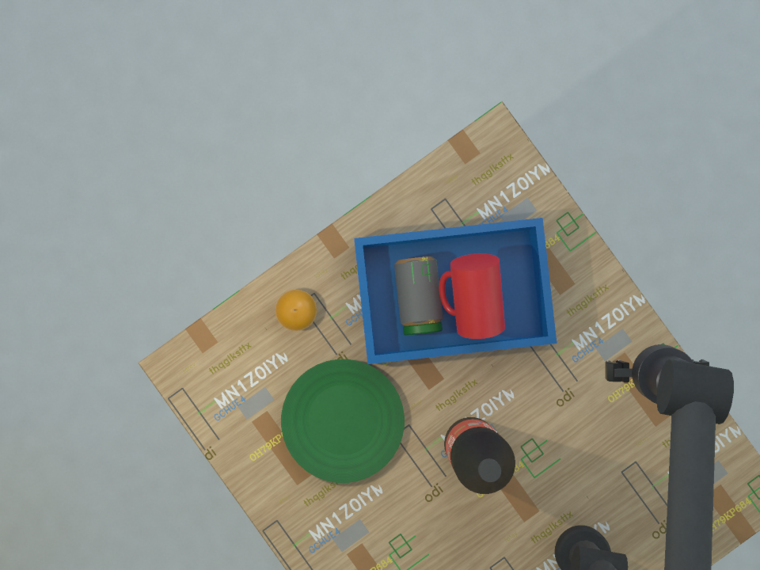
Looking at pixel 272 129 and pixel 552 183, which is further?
pixel 272 129

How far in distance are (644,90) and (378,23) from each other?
650 millimetres

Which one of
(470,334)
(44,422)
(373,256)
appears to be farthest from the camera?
(44,422)

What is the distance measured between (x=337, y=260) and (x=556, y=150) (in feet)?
3.182

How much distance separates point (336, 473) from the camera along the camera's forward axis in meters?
1.775

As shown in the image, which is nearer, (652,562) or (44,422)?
(652,562)

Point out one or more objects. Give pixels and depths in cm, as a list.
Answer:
- mug [475, 295]: 166.1 cm
- plate [342, 420]: 178.9 cm

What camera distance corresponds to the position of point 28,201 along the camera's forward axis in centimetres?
258.5

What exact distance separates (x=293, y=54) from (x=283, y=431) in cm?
113.8

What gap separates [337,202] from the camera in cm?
258.5

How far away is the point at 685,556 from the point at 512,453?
1.256ft

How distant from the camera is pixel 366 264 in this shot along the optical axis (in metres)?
1.796

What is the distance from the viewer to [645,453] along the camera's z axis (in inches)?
70.54

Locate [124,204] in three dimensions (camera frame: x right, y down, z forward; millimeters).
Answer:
(-604, -190, 2585)

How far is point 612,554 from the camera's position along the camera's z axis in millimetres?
1637

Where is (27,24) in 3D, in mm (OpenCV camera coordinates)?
(-838, -618, 2596)

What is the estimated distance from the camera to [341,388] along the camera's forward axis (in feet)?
5.873

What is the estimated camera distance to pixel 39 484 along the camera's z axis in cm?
256.7
